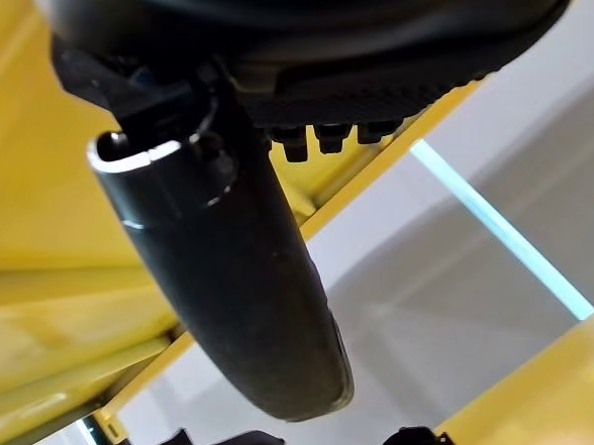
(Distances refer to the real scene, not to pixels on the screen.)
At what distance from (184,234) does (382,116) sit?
47 mm

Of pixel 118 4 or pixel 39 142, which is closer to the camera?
pixel 118 4

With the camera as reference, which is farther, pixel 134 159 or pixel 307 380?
pixel 307 380

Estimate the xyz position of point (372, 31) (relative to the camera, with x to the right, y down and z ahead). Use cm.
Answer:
(1.1, -2.9, 4.8)

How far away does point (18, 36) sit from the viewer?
0.111 meters

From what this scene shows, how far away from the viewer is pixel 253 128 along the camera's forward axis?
0.061 meters

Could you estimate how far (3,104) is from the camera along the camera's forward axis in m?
0.124

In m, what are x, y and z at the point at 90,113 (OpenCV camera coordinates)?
(-0.097, -0.051, 0.148)

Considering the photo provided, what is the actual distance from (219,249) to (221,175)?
0.014 meters

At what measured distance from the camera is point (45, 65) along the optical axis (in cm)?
12.4

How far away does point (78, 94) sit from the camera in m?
0.055

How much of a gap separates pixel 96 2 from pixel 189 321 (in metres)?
0.058

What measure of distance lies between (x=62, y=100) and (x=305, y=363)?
0.492 feet

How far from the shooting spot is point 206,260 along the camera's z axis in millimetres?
59

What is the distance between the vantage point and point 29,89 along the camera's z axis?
126 mm

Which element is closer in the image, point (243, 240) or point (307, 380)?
point (243, 240)

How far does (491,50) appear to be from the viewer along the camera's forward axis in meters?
0.050

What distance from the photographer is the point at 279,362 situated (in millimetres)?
75

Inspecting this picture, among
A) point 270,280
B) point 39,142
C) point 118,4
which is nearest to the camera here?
point 118,4

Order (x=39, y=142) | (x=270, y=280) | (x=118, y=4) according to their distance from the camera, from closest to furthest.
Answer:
(x=118, y=4) < (x=270, y=280) < (x=39, y=142)

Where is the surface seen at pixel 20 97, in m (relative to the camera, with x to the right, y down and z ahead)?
(-0.111, -0.050, 0.126)

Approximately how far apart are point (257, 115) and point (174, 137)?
0.059ft
